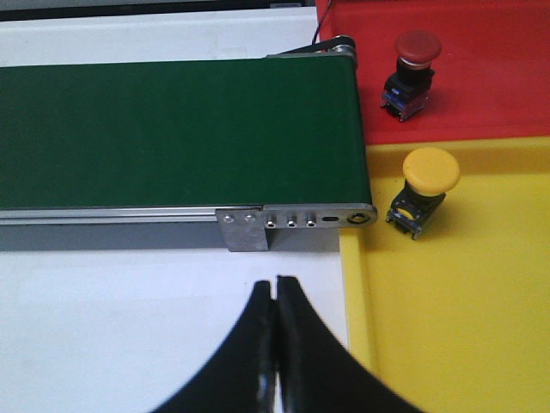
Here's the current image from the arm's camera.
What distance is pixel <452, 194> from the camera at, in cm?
Approximately 37.1 cm.
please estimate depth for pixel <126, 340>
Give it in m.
Approximately 0.323 m.
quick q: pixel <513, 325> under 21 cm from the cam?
No.
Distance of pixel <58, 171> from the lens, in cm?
Approximately 31.9 cm.
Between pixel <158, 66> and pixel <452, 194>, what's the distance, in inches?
Approximately 11.0 in.
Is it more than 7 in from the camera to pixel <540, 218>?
Yes.
